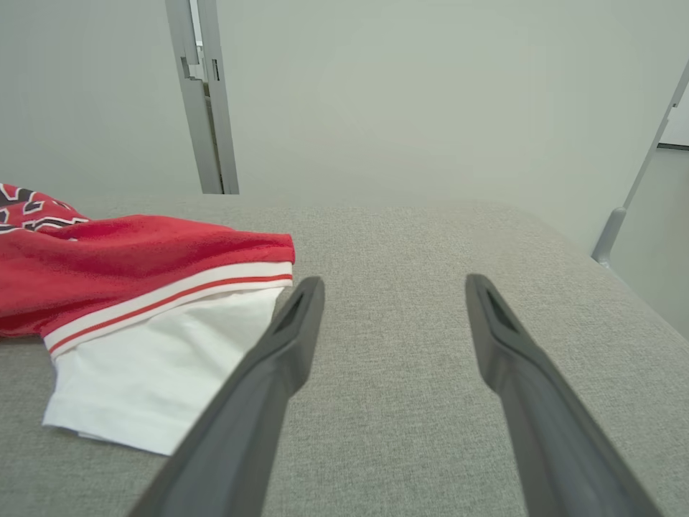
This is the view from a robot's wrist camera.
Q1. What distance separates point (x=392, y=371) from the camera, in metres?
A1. 0.240

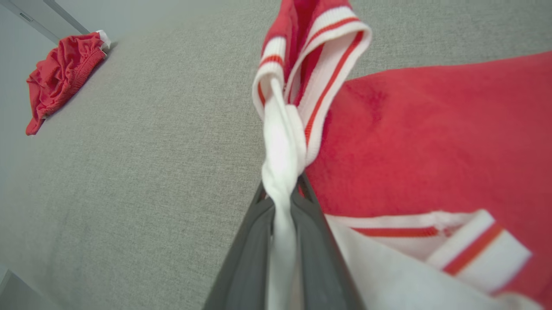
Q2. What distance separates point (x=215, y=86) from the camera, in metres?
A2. 0.237

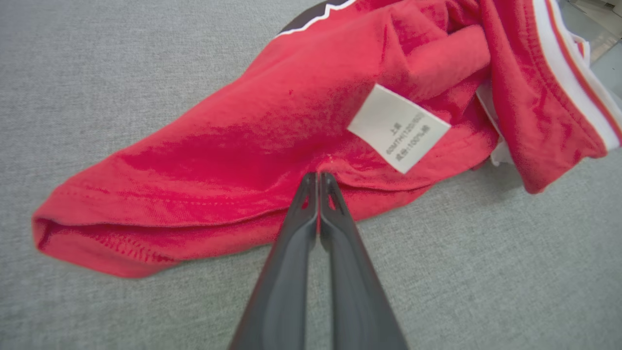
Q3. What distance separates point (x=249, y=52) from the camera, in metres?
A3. 0.183

